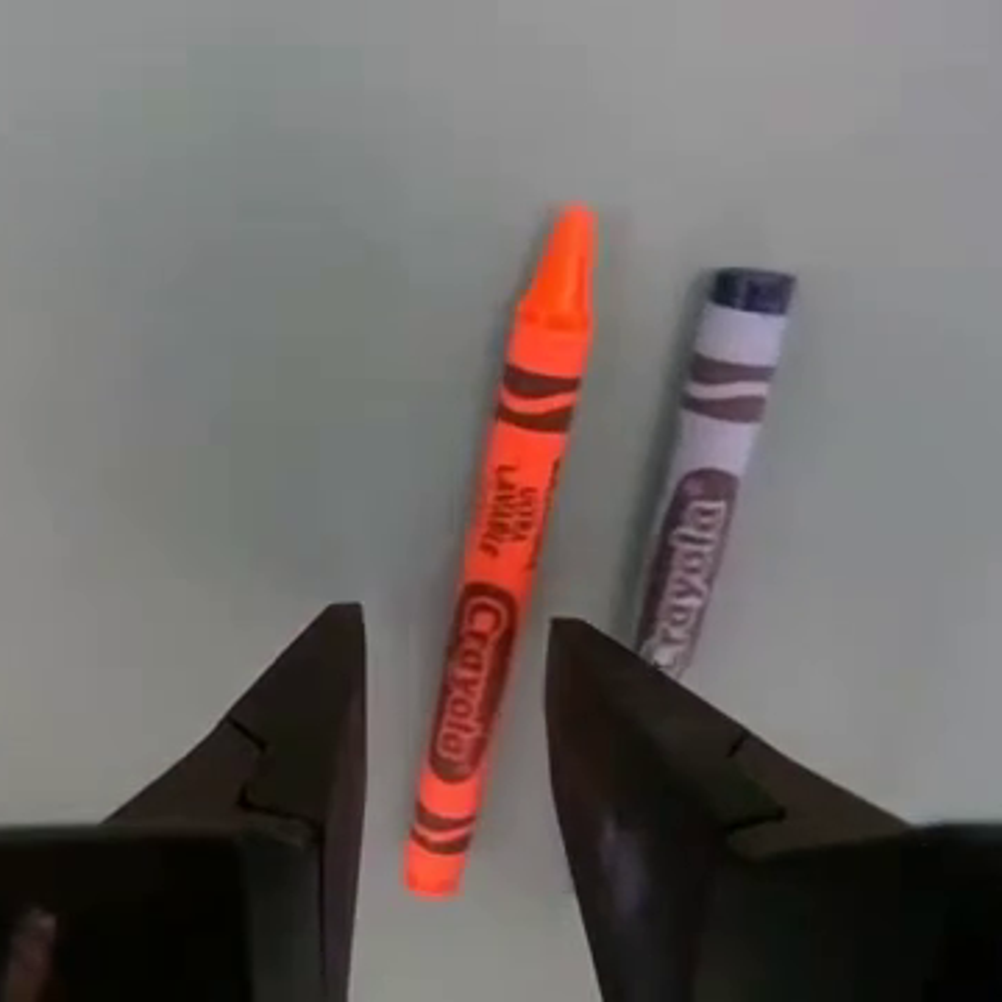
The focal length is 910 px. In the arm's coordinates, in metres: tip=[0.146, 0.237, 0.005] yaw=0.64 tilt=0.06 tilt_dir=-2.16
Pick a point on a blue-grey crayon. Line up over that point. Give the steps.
Blue-grey crayon: at (697, 516)
Going straight down, the gripper lands at: (465, 641)
Offset right in the picture ≈ 0.025 m
Offset up in the picture ≈ 0.019 m
Picture right, in the arm's axes = (cos(yaw), sin(yaw)) = (cos(0.64), sin(0.64)) = (0.802, 0.597)
Picture up, in the arm's axes = (-sin(yaw), cos(yaw)) = (-0.597, 0.802)
Move = offset right × picture right + offset up × picture up = 0.025 × (0.802, 0.597) + 0.019 × (-0.597, 0.802) = (0.009, 0.030) m
New position = tip + move = (0.146, 0.237) + (0.009, 0.030) = (0.155, 0.267) m
Length of the move = √(0.009² + 0.030²) = 0.031 m
Lined up before the move (within 0.02 m)? 0.031 ≥ 0.02, so no
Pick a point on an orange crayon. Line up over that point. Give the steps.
Orange crayon: at (510, 502)
Going straight down, the gripper lands at: (465, 641)
Offset right in the picture ≈ 0.004 m
Offset up in the picture ≈ 0.019 m
Picture right, in the arm's axes = (cos(yaw), sin(yaw)) = (cos(0.64), sin(0.64)) = (0.802, 0.597)
Picture up, in the arm's axes = (-sin(yaw), cos(yaw)) = (-0.597, 0.802)
Move = offset right × picture right + offset up × picture up = 0.004 × (0.802, 0.597) + 0.019 × (-0.597, 0.802) = (-0.008, 0.018) m
New position = tip + move = (0.146, 0.237) + (-0.008, 0.018) = (0.138, 0.255) m
Length of the move = √((-0.008)² + 0.018²) = 0.01970 m
Lined up before the move (within 0.02 m)? 0.01970 < 0.02, so yes
